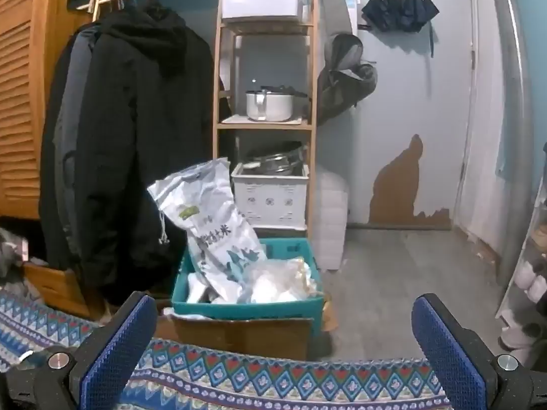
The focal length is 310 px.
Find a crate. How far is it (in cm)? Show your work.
Pixel: (268, 200)
Edges: (269, 228), (270, 174)
Apparent size = sqrt((270 - 269)^2 + (228 - 174)^2) = 54 px
Physical size ≈ 16.5 cm
Depth = focal length * physical size / apparent size = 310 * 16.5 / 54 = 94.7 cm
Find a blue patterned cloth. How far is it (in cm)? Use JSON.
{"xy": [188, 402], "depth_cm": 39.2}
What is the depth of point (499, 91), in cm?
130.0
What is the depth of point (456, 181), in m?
1.711
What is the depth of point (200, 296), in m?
0.728
